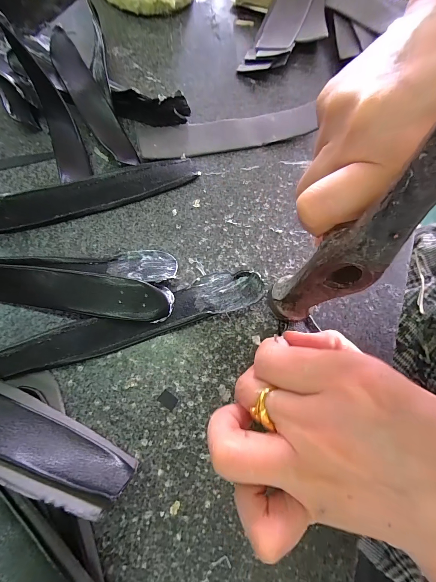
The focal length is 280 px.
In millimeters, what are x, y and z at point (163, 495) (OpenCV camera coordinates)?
(-29, 108, 145)

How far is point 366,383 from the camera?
10.2cm

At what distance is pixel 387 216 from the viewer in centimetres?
9.7

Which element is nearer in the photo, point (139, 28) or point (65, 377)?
point (65, 377)

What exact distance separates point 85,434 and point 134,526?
5.2 cm

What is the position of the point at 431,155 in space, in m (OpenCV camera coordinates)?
(0.066, -0.042, 0.085)

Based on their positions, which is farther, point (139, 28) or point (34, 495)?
point (139, 28)

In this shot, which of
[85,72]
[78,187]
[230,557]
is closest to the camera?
[230,557]

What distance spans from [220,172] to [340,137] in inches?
4.88

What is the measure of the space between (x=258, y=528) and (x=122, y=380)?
102 mm

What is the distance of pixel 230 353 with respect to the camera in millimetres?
174

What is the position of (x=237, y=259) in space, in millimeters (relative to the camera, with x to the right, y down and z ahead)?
(14, -23, 198)

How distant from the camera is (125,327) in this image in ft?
0.567

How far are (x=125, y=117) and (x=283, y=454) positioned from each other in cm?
28.1

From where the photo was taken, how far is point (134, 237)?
0.661ft

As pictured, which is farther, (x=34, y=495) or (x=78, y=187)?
(x=78, y=187)

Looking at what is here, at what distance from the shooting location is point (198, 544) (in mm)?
139

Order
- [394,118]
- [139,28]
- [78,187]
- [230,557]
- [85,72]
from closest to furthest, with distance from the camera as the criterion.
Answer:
[394,118]
[230,557]
[78,187]
[85,72]
[139,28]

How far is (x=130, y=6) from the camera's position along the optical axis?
0.991 ft

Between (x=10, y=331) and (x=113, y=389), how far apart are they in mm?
76

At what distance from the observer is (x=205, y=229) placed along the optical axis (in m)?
0.206

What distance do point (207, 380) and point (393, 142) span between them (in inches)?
5.76

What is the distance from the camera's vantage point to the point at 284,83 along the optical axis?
0.274m
